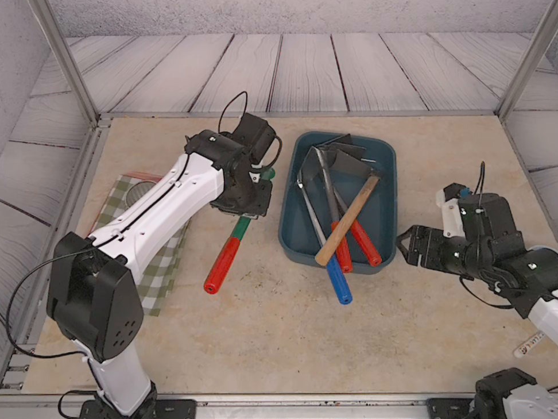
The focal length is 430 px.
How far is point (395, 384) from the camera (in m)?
0.796
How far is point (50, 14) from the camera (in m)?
1.011
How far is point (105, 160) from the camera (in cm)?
114.2
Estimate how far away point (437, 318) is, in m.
0.870
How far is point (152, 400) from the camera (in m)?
0.675
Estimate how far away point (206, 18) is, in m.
1.047
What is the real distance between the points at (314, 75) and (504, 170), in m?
0.547
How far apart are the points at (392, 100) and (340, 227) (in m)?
0.516
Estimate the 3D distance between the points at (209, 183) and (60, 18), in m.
0.729
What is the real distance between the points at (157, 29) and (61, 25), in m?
0.227
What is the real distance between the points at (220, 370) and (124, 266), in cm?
45.8
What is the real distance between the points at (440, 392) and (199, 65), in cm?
89.9
